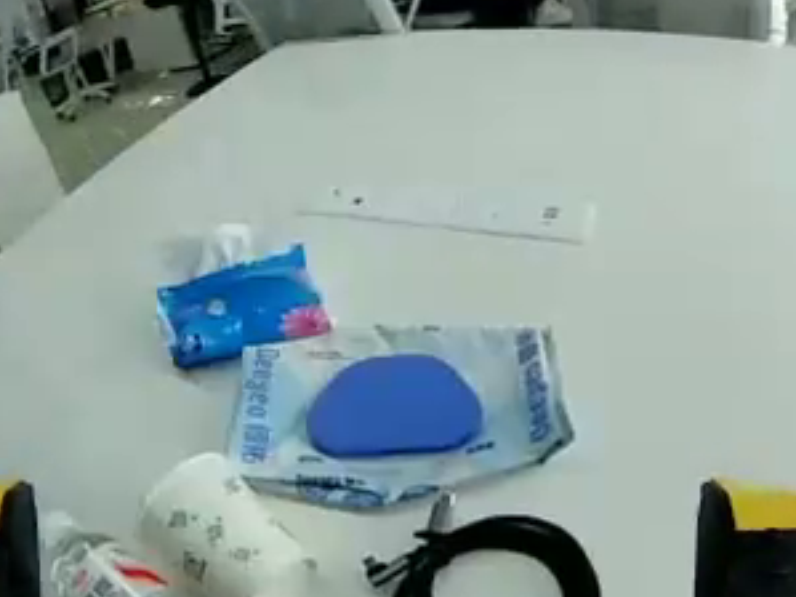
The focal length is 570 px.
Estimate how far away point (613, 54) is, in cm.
81.1
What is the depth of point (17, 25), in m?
4.524
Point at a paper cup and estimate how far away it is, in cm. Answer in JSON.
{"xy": [208, 523], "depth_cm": 26.4}
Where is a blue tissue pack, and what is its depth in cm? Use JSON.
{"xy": [262, 302], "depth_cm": 44.8}
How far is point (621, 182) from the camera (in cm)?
52.9
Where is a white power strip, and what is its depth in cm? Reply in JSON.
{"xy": [440, 209], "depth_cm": 56.3}
